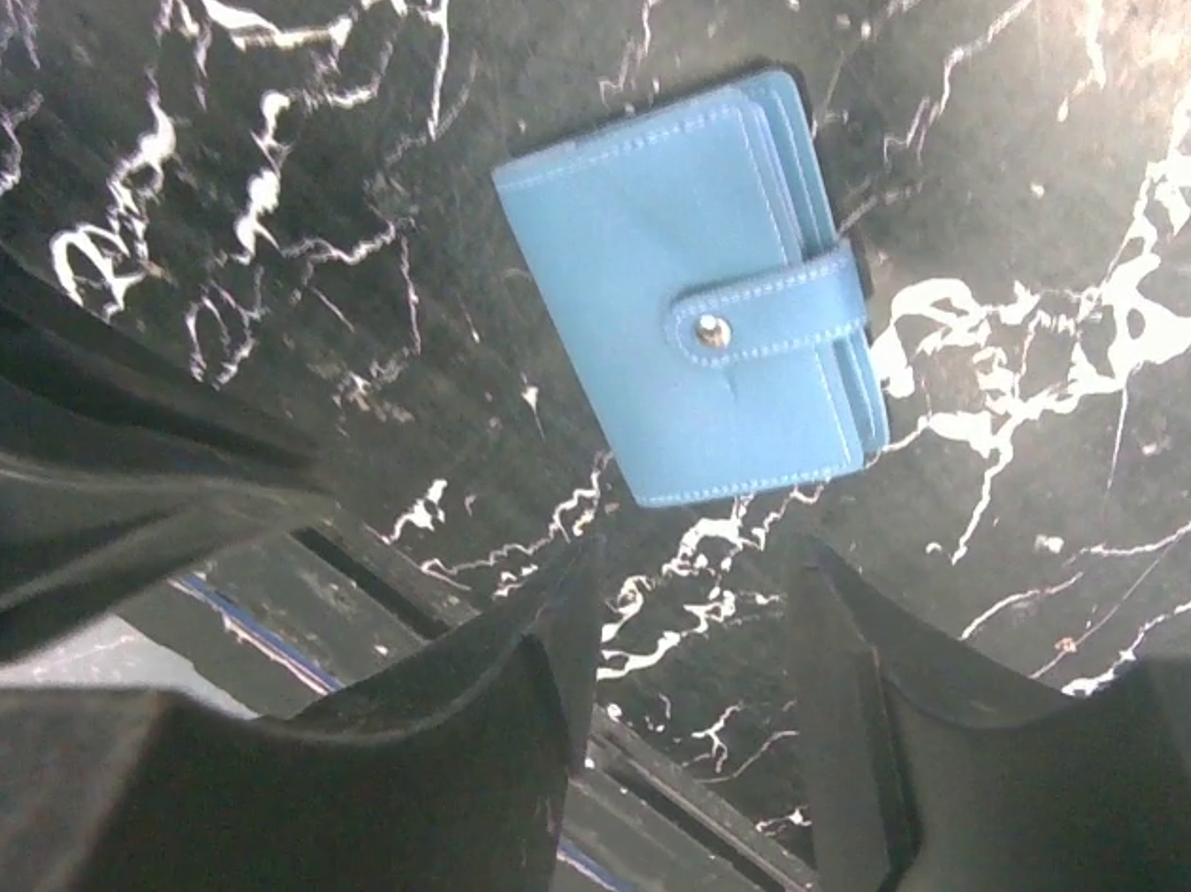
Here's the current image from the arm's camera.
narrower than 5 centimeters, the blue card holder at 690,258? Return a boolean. false
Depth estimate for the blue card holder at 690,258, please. I'd estimate 20.4 centimeters.
